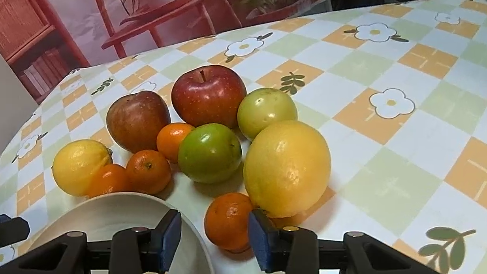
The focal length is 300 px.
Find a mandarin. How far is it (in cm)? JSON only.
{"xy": [228, 220], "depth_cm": 17.2}
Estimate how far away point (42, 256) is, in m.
0.071
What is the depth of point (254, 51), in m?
0.377
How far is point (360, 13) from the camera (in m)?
0.362
